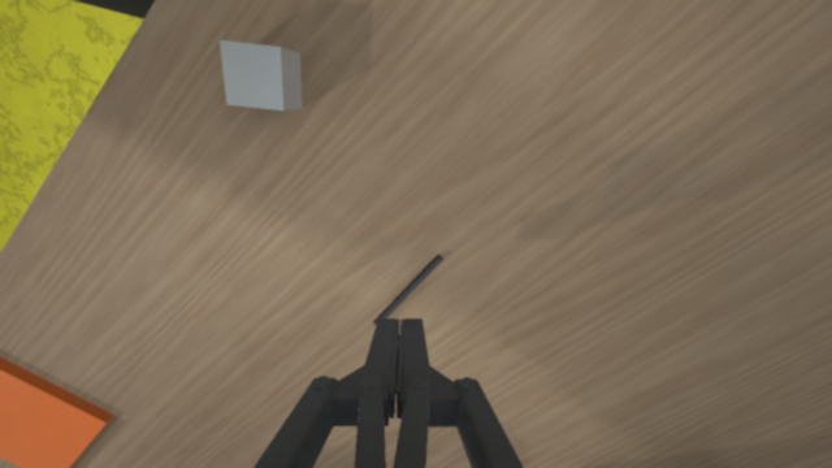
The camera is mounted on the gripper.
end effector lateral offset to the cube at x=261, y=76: left by 0.05 metres
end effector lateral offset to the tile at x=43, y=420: left by 0.23 metres
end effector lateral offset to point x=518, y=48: right by 0.05 metres
